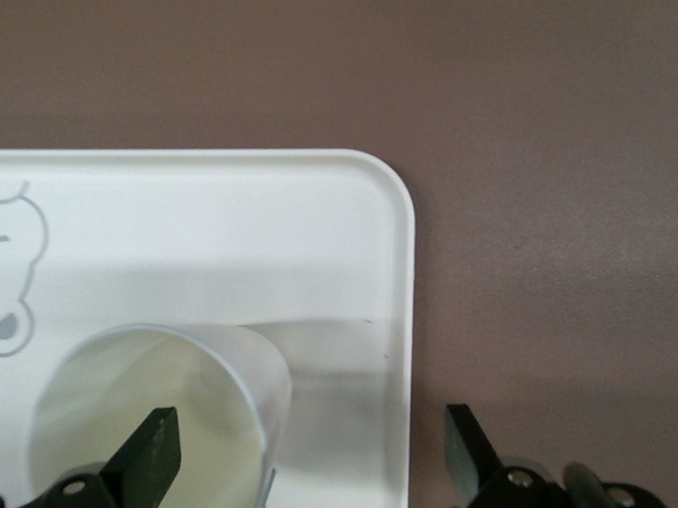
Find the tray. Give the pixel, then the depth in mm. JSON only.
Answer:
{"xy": [200, 235], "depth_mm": 222}

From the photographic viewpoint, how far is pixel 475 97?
211 mm

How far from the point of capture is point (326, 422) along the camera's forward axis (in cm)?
21.1

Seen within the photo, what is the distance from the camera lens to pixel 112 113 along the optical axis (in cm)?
23.2

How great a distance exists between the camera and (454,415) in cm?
13.8

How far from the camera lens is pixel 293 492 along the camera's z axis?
0.210m

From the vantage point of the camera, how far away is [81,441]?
0.159 metres

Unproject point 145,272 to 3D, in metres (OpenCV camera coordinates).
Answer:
(-0.097, 0.009, 0.225)

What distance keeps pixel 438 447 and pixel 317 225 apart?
0.384 feet

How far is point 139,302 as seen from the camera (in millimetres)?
225

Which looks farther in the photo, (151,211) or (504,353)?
(151,211)

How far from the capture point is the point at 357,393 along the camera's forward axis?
210mm

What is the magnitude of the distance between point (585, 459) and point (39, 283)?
27.7cm

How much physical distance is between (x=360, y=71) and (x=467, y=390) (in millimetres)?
160

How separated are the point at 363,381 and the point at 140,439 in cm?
10.7

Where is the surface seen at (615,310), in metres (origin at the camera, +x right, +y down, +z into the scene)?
(0.124, 0.025, 0.201)

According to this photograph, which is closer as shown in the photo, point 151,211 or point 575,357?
point 575,357
